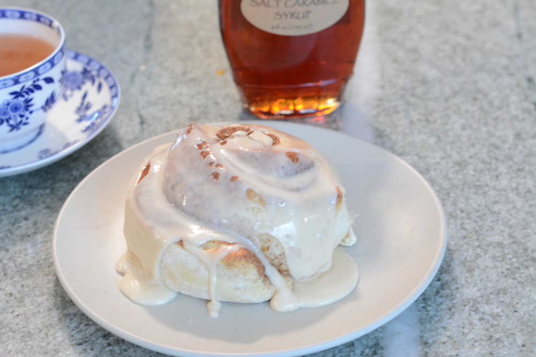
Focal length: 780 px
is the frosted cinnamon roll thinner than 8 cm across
No

